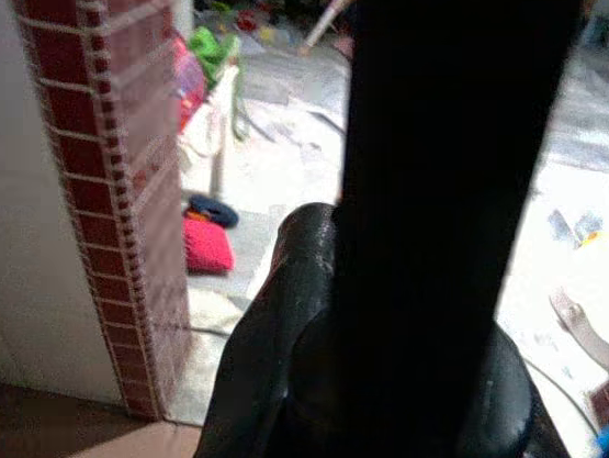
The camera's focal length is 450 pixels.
the handle at (442, 179) depth (from camera):
53 mm
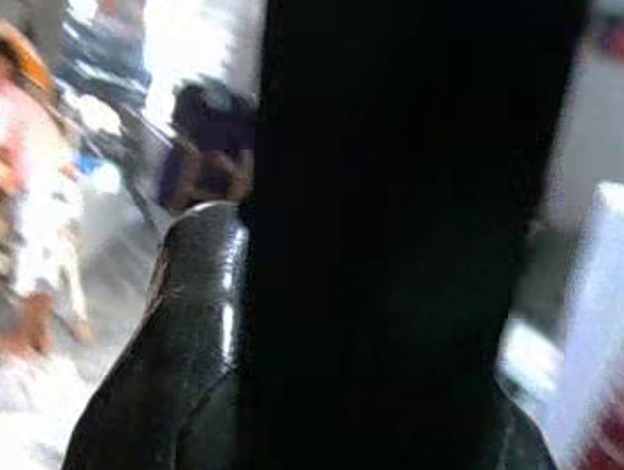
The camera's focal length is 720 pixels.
the point at (290, 235) depth (from camera):
59 mm
